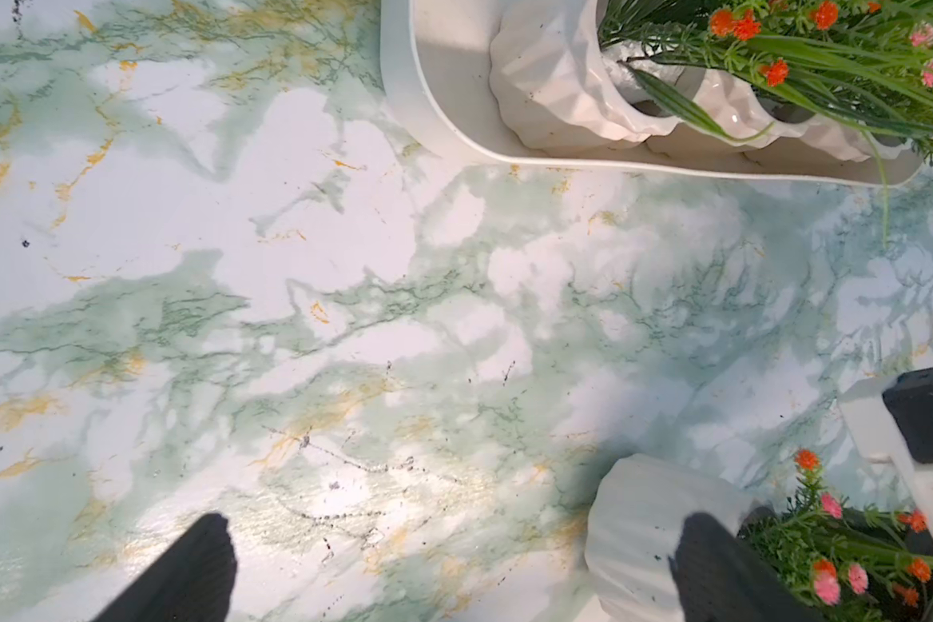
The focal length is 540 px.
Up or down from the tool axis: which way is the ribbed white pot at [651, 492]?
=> down
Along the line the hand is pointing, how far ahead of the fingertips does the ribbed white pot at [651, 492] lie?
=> 15.8 centimetres
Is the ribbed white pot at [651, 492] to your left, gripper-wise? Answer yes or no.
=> no
